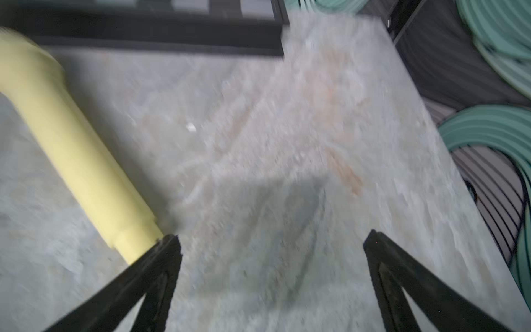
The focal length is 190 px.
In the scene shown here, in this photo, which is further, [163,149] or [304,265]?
[163,149]

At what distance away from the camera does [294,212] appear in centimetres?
18.7

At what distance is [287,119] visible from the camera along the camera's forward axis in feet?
0.80

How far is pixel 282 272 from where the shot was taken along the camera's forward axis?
6.24 inches

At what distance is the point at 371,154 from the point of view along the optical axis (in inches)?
9.58

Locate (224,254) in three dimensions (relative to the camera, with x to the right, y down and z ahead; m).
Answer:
(-0.036, 0.070, 0.157)

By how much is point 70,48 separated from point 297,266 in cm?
33.5

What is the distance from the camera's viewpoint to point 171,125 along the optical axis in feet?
0.68

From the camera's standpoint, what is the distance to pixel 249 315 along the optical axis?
5.54 inches

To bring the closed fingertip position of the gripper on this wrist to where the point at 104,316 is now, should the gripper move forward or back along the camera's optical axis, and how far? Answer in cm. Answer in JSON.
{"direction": "back", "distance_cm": 4.6}

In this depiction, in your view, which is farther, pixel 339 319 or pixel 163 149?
pixel 163 149

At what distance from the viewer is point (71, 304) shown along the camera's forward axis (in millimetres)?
127

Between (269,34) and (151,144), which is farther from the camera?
(269,34)

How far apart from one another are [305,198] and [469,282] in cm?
17.8

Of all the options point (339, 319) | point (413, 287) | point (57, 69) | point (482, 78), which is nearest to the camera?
point (413, 287)

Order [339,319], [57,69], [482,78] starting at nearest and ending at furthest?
[339,319], [57,69], [482,78]

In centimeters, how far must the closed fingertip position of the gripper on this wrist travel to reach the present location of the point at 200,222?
9.2

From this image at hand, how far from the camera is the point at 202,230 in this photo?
16.2cm

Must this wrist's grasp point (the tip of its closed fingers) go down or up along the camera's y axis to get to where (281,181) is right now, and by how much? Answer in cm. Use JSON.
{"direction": "up", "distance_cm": 3.4}

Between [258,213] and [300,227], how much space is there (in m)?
0.04

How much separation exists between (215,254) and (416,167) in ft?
0.88

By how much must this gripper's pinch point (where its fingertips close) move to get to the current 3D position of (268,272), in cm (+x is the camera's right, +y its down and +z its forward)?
(0.0, 3.4, 6.2)

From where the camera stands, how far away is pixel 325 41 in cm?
33.7

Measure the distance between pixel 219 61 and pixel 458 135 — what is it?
0.34 metres

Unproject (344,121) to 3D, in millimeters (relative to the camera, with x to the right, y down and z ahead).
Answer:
(108, -57, 261)

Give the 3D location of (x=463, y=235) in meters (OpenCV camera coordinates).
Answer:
(0.223, 0.075, 0.212)

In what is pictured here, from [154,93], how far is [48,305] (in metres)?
0.20
